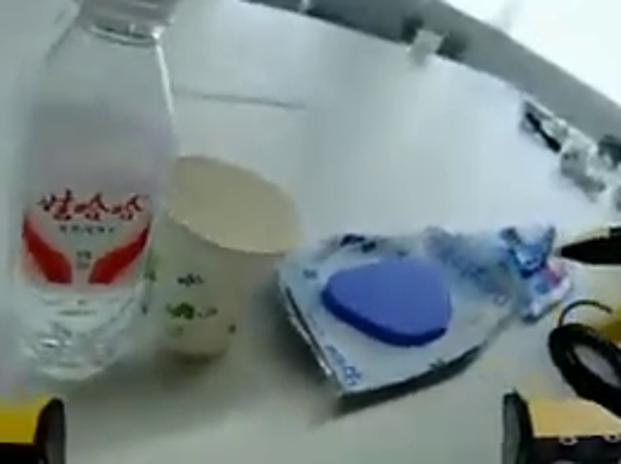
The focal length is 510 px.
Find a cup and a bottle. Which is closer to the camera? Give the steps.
Cup: pixel (220, 253), depth ≈ 19.7 cm
Bottle: pixel (96, 196), depth ≈ 15.3 cm
Comparison: 15.3 < 19.7
Answer: bottle
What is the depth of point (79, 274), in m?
0.17
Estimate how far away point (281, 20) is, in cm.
112.4
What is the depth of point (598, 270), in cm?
54.8
